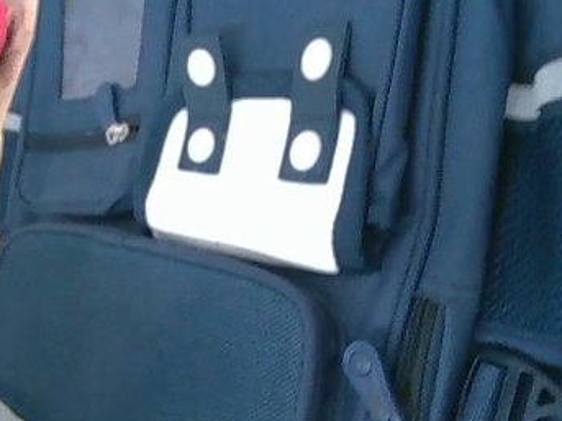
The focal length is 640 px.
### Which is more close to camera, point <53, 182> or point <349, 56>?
point <349, 56>

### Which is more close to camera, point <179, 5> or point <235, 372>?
point <235, 372>

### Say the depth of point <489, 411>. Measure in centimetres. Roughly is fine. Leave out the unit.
19

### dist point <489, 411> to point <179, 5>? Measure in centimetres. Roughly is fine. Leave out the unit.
22

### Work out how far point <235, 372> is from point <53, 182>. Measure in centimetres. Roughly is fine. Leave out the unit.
18

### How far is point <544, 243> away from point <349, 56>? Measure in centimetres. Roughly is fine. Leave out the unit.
10

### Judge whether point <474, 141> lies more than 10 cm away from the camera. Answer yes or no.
yes

